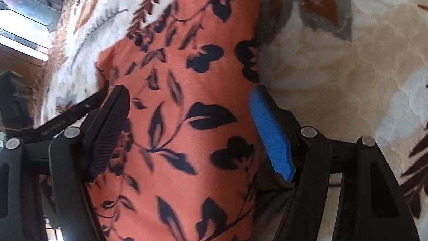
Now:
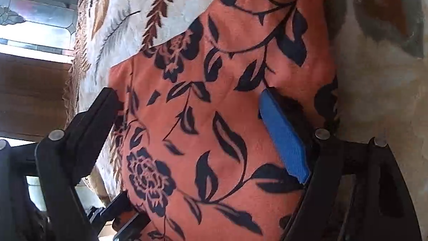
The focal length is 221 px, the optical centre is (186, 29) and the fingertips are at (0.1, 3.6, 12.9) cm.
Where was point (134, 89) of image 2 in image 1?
[117, 65]
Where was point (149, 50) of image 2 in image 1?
[133, 34]
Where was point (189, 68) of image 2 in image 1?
[157, 39]
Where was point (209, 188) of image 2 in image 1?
[157, 135]
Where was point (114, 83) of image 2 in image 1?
[101, 63]
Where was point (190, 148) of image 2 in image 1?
[151, 102]
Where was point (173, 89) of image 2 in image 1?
[145, 58]
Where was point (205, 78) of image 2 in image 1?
[165, 44]
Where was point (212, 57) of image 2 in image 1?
[172, 27]
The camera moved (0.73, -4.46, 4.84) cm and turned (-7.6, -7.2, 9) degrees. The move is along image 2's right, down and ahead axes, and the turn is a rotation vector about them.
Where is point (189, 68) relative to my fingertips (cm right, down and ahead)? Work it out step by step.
Same point in image 1: (157, 39)
Lens distortion: small
With the camera's turn undone = (157, 39) rotated by (7.6, 7.2, -9) degrees = (184, 12)
Shift in y = 12 − 68 = -56 px
Pixels from centre = 12 − 29 = -17 px
Depth = (focal length × move down − pixels from centre × move ahead) ÷ shift = (221 × (-4.46) − (-17) × 4.84) ÷ (-56) = (-985.66 − (-82.28)) ÷ (-56) = -903.38 ÷ (-56) = 16.1 cm
Right of the camera = (x − centre x) × depth ÷ focal length = (189 − 186) × 16.1 ÷ 221 = 0.2 cm
Down from the camera = (y − centre y) × depth ÷ focal length = (68 − 29) × 16.1 ÷ 221 = 2.8 cm
From the fingertips = (right, down, depth) − fingertips = (0.2, 2.8, 16.1) − (0.1, 3.6, 12.9) = (0.1, -0.8, 3.2) cm
Is that point where the fingertips would close? no
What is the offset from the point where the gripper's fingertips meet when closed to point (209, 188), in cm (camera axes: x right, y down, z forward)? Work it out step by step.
Same point in image 1: (157, 135)
Lens distortion: too large to triangulate
Depth by eye ≈ 11.3 cm
Right of the camera ≈ 1.4 cm
Down from the camera ≈ 10.0 cm
From the fingertips = (right, down, depth) − fingertips = (1.4, 10.0, 11.3) − (0.1, 3.6, 12.9) = (1.3, 6.4, -1.6) cm
Is that point where the fingertips would close? no
